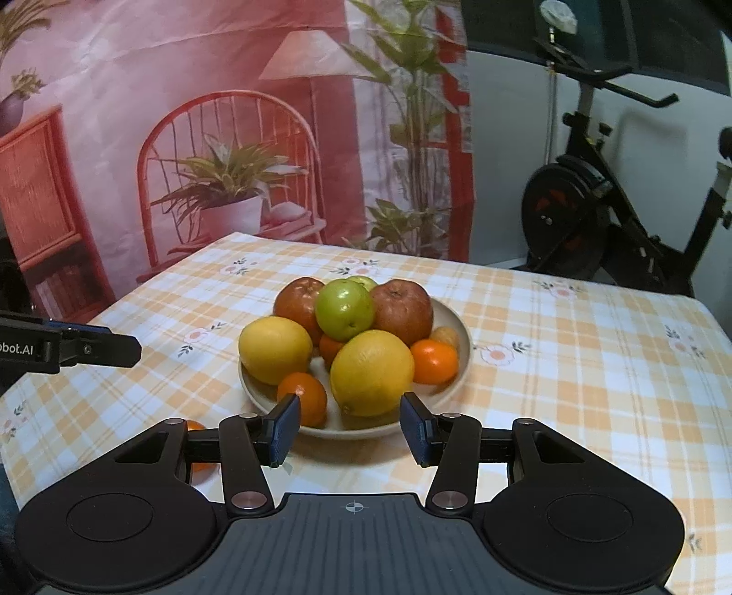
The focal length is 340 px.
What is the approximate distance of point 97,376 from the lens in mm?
314

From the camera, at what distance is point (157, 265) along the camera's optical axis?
0.669 m

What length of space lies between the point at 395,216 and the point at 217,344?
2.234 ft

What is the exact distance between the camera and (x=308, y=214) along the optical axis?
2.585ft

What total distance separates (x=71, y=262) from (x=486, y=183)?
1.484m

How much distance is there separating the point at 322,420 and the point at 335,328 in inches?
2.74

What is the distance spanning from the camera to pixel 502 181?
1.311 meters

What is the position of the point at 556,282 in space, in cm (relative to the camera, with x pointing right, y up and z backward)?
(27.5, 5.0, -39.4)

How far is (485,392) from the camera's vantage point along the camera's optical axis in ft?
0.836

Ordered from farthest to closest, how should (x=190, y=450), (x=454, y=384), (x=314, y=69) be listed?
(x=314, y=69) > (x=454, y=384) > (x=190, y=450)

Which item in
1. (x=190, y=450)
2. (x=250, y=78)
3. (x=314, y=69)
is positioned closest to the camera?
(x=190, y=450)

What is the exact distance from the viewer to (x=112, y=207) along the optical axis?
1.820 feet

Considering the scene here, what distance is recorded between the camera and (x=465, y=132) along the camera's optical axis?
85.8 centimetres

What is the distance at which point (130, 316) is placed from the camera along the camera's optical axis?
42.2 centimetres

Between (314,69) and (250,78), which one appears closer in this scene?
(250,78)

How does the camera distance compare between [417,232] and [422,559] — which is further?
[417,232]

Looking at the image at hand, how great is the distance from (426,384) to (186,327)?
0.290 m

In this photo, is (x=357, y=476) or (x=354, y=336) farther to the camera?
(x=354, y=336)

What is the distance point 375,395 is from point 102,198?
0.684 metres

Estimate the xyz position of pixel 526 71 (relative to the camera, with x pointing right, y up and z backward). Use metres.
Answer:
(0.779, 1.104, -1.058)

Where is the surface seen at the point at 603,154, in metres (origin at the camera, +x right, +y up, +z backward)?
(1.043, 0.685, -0.990)

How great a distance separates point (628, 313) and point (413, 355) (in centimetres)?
29.8

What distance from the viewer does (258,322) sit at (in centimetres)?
27.1
